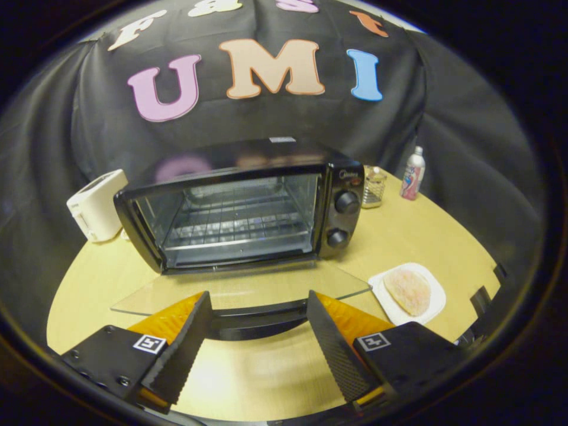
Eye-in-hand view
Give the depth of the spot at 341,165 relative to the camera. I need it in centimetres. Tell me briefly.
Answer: Roughly 22.8 cm.
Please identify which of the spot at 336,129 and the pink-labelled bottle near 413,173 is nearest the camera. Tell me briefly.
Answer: The pink-labelled bottle near 413,173, I think.
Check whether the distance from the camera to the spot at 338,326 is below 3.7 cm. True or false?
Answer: false
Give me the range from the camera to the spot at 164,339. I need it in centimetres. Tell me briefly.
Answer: 5.8 cm from the camera.
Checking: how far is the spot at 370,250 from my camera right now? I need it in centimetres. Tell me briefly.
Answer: Estimated at 35.6 cm.
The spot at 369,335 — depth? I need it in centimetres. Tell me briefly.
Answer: Around 6.8 cm.
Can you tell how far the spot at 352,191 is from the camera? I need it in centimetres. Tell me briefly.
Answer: 25.1 cm or so.
